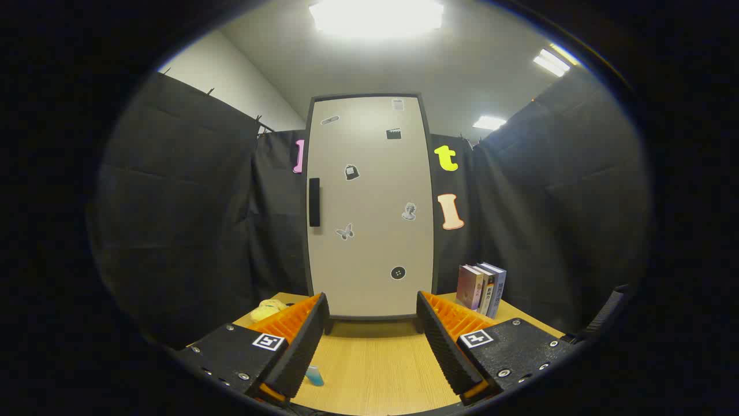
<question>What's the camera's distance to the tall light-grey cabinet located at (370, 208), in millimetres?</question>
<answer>approx. 496 mm</answer>
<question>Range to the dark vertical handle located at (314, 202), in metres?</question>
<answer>approx. 0.475 m</answer>
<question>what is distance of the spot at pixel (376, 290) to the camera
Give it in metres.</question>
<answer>approx. 0.495 m</answer>
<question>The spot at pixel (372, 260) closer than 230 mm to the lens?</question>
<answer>nope</answer>
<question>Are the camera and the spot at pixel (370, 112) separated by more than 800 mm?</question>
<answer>nope</answer>
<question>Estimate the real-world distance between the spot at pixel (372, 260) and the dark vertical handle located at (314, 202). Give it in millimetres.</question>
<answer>approx. 232 mm</answer>
